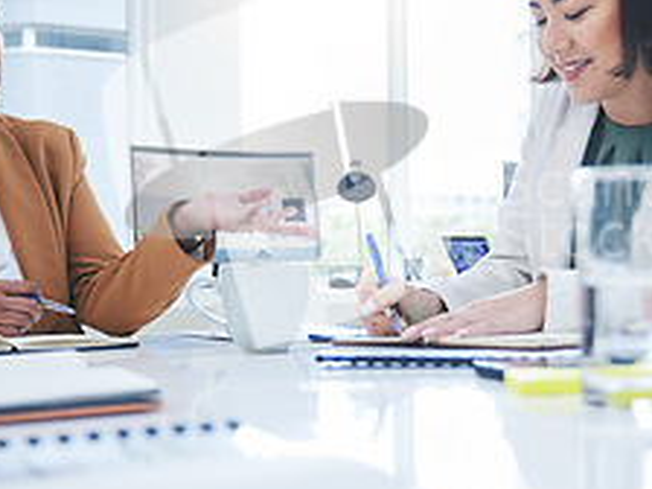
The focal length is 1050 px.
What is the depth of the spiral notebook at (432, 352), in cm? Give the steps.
Endpoints: (315, 353), (578, 350)
Real span ≈ 25.9 cm
Span in the image = √((578 - 315)² + (353 - 350)²) = 263 px
Depth = focal length × real span / span in the image = 1050 × 25.9 / 263 = 103.4 cm
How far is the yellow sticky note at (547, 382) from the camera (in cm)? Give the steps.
Endpoints: (502, 382), (582, 382)
Real span ≈ 5.8 cm
Span in the image = 582 - 502 = 80 px
Depth = focal length × real span / span in the image = 1050 × 5.8 / 80 = 76.1 cm
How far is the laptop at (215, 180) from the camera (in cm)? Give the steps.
Endpoints: (131, 202), (317, 209)
Real span ≈ 38.2 cm
Span in the image = √((317 - 131)² + (209 - 202)²) = 186 px
Depth = focal length × real span / span in the image = 1050 × 38.2 / 186 = 215.6 cm
